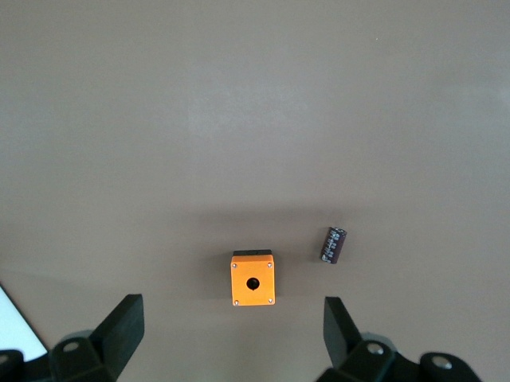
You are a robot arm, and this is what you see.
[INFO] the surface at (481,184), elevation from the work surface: 0 inches.
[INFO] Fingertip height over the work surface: 16 inches.
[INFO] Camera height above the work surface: 22 inches.
